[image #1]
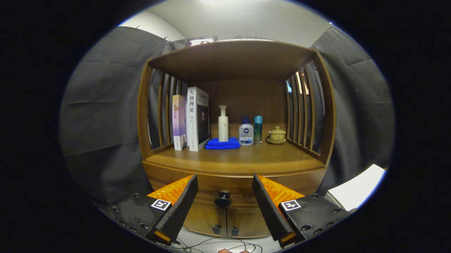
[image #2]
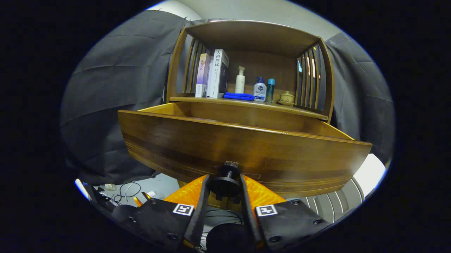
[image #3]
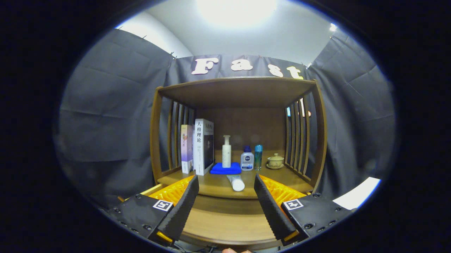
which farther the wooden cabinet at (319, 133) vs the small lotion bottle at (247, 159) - the small lotion bottle
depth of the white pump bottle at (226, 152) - 20.5 inches
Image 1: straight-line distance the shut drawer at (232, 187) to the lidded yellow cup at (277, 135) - 12.5 inches
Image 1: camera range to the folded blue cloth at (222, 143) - 16.9 inches
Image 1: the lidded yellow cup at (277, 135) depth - 17.9 inches
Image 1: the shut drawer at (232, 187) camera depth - 9.5 inches
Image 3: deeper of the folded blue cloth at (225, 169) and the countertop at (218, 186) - the folded blue cloth
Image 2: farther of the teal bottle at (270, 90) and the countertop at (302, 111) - the teal bottle
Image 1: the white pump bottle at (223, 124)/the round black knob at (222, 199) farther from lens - the white pump bottle
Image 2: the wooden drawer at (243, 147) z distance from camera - 5.4 inches
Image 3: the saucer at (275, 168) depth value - 19.0 inches
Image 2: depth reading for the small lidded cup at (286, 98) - 19.0 inches
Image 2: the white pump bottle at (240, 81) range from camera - 19.6 inches
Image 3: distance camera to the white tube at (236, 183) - 12.3 inches
